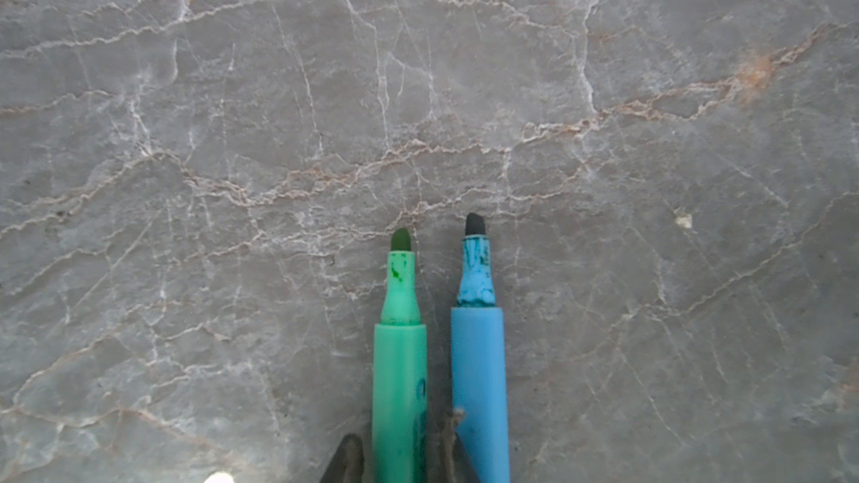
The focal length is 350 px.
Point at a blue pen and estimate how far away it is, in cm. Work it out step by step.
Pixel: (478, 376)
Edge pixels: (452, 379), (505, 376)
Apparent span = √((505 − 452)² + (379 − 376)²) = 53 px
Real span ≈ 1.4 cm
Distance from the camera = focal length × real span ÷ apparent span = 350 × 1.4 ÷ 53 = 9.2 cm
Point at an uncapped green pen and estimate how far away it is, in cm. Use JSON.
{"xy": [399, 376], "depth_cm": 8.9}
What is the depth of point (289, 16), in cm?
11.6
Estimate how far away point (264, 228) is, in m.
0.108
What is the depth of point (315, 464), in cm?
10.2
